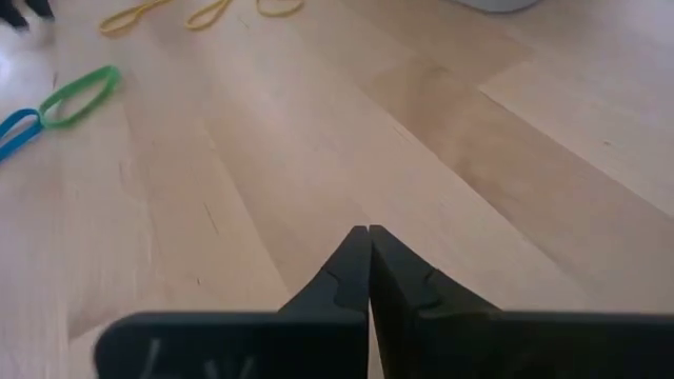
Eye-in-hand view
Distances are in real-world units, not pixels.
Distance of point (340, 323) relative to point (370, 208)? Tell me briefly.
=> 124 millimeters
In the actual world, point (164, 30) is how far from point (634, 113)? Tell me briefly.
=> They're about 355 millimeters apart.
How far apart, point to point, are point (437, 142) and point (277, 68)? Tell me briefly.
=> About 130 millimeters, straight-line.
